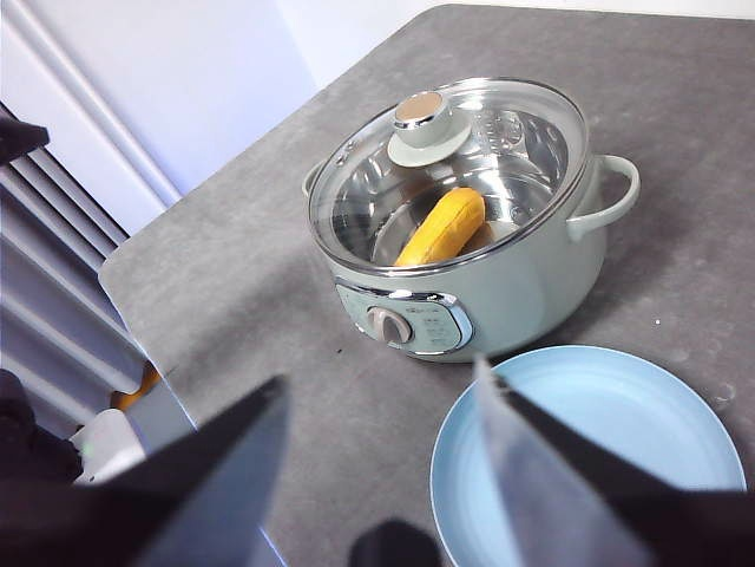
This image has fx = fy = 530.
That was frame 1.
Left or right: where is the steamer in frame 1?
right
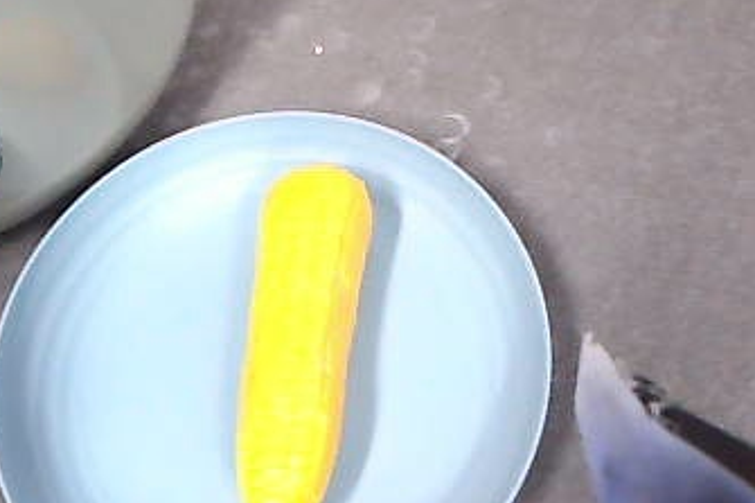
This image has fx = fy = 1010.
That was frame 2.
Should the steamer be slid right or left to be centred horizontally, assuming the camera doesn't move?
right
